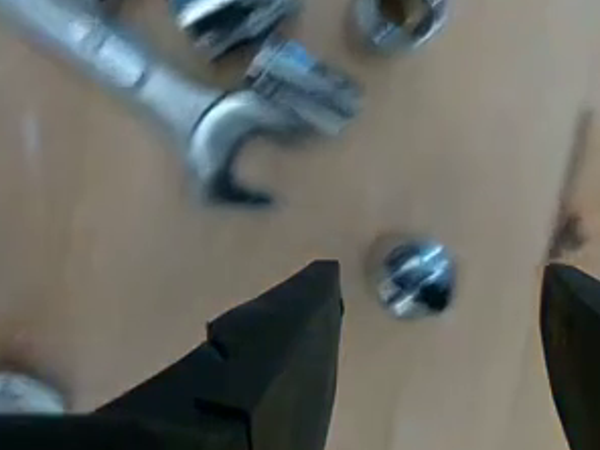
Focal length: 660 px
Question: Tell me the distance from the viewpoint to the small silver socket at x=412, y=278. Answer in inches.
Answer: 5.1 inches, roughly.

Question: How far does the surface at x=5, y=57 lie from the point of view of this shot in inches?
Answer: 4.9 inches, roughly.

Question: If you measured straight from the small silver socket at x=412, y=278 to the surface at x=217, y=234 with a ruler, what would you get in inches?
Answer: It comes to 1.6 inches.

Question: Quick check: how far is the surface at x=5, y=57 from the surface at x=347, y=386 in inches?
Answer: It comes to 3.6 inches.

